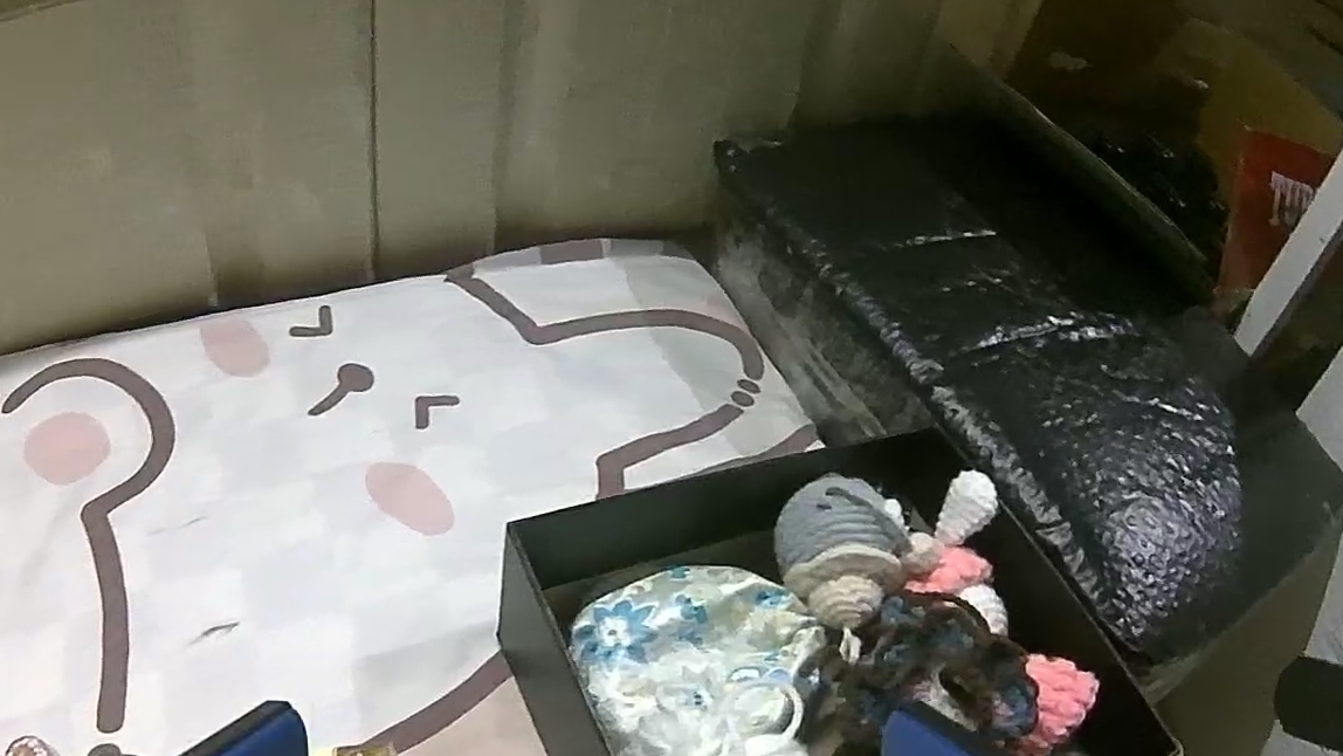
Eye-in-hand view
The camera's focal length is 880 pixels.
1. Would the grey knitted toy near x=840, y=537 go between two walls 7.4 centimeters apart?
yes
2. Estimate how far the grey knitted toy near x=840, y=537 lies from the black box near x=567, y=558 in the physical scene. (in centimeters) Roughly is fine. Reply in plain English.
10 centimeters
